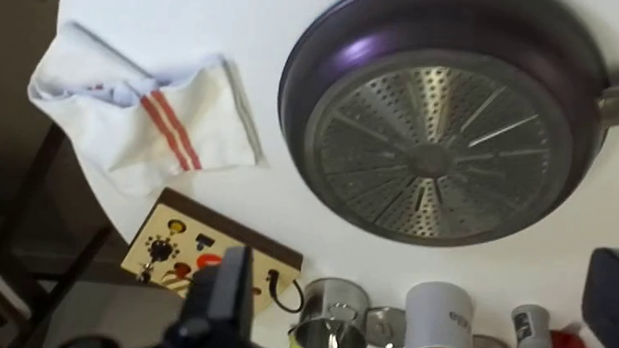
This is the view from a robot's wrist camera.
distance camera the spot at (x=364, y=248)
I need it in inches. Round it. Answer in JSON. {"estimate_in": 29}
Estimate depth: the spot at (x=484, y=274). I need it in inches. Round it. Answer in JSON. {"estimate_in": 29}
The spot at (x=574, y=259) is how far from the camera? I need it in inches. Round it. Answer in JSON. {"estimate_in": 28}
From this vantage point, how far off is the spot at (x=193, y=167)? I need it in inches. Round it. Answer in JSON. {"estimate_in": 26}
